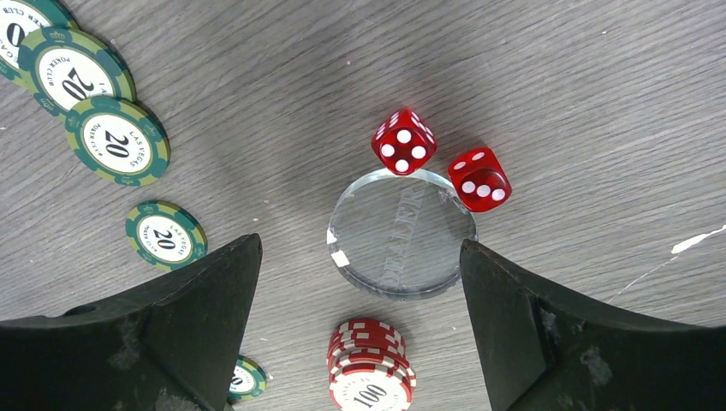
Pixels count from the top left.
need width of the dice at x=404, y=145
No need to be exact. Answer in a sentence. That'd be about 19 mm.
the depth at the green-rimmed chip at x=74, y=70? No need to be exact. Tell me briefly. Roughly 138 mm from the viewpoint.
